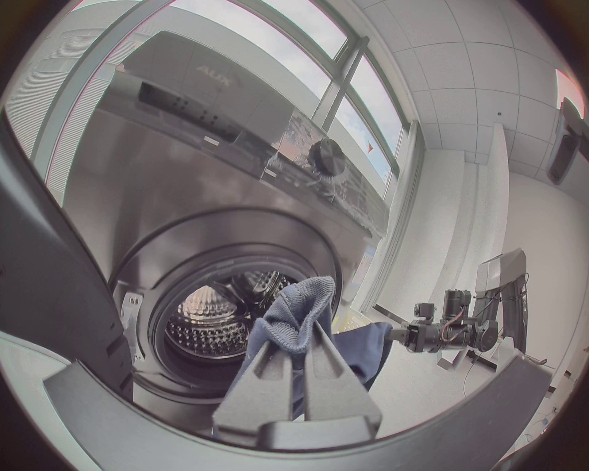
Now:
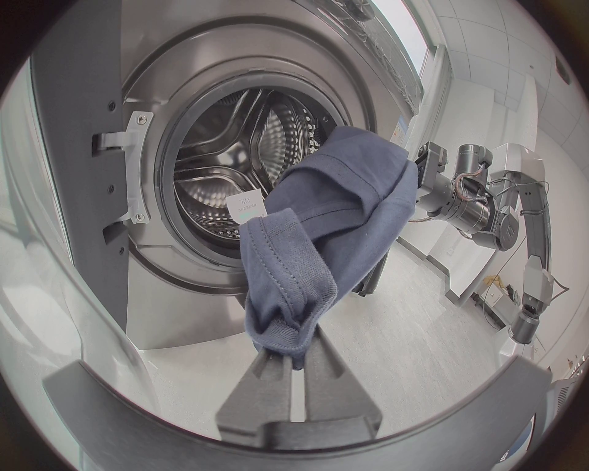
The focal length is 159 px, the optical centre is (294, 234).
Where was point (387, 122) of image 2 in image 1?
[353, 261]
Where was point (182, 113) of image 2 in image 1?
[166, 301]
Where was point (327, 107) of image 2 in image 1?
[292, 275]
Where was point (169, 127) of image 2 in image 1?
[157, 309]
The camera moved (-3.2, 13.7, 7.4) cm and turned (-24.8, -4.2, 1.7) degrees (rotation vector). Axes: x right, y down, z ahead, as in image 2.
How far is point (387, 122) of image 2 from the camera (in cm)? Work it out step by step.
Match in image 1: (353, 261)
Lens distortion: too large to triangulate
Depth by eye ≈ 25.7 cm
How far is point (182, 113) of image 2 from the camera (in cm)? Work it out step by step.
Match in image 1: (166, 301)
Lens distortion: too large to triangulate
Depth by eye ≈ 11.6 cm
